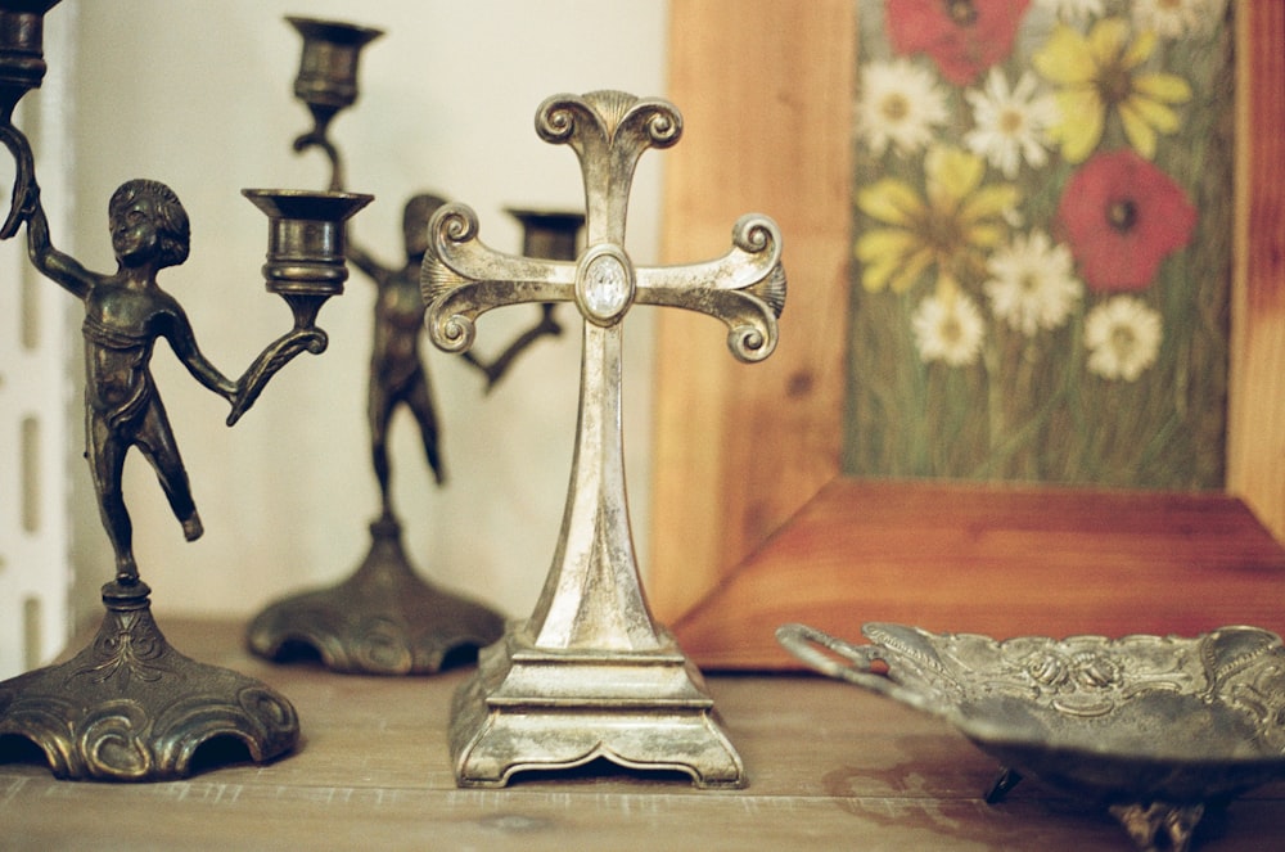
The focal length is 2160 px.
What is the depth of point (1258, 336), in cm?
77.1
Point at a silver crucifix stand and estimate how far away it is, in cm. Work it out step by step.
Position in the image: (596, 575)
Endpoints: (586, 760), (612, 91)
Apparent size = √((612 - 586)² + (760 - 91)²) = 670 px
Actual size ≈ 20.1 cm
Distance = focal length × actual size / apparent size = 2160 × 20.1 / 670 = 64.8 cm
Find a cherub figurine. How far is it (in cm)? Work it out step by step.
Position in the image: (129, 350)
Endpoints: (121, 188), (136, 581)
Apparent size = √((136 - 121)² + (581 - 188)²) = 393 px
Actual size ≈ 11.5 cm
Distance = focal length × actual size / apparent size = 2160 × 11.5 / 393 = 63.2 cm
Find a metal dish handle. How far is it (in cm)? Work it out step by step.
Position in the image: (839, 670)
Endpoints: (778, 627), (932, 708)
Apparent size = √((932 - 778)² + (708 - 627)²) = 174 px
Actual size ≈ 4.7 cm
Distance = focal length × actual size / apparent size = 2160 × 4.7 / 174 = 58.3 cm
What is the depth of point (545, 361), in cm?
82.8
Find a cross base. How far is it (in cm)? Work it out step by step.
Position in the image: (586, 713)
Endpoints: (452, 708), (717, 721)
Apparent size = √((717 - 452)² + (721 - 708)²) = 265 px
Actual size ≈ 7.8 cm
Distance = focal length × actual size / apparent size = 2160 × 7.8 / 265 = 63.6 cm
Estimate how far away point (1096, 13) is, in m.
0.769
